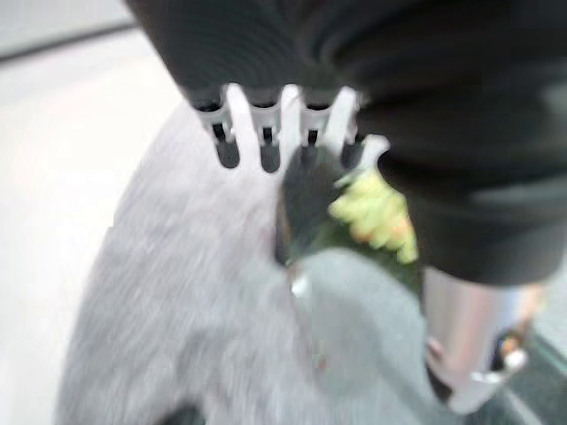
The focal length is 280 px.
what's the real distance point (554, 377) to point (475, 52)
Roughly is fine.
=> 449 millimetres
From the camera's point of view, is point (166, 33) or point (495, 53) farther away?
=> point (166, 33)
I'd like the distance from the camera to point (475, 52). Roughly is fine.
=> 33 millimetres
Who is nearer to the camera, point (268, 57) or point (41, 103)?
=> point (268, 57)
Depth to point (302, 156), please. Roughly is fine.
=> 167 millimetres
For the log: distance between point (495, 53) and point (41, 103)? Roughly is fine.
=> 1109 millimetres
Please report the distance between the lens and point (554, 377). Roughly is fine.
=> 319 millimetres
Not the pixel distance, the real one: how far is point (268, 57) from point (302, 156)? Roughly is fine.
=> 88 millimetres
